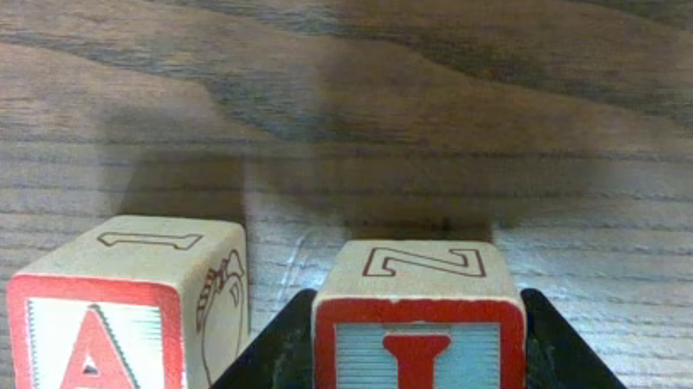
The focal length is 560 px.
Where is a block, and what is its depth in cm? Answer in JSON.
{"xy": [417, 306], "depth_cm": 7.6}
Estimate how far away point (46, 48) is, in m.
0.112
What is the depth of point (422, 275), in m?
0.085
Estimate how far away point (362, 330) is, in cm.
7.6
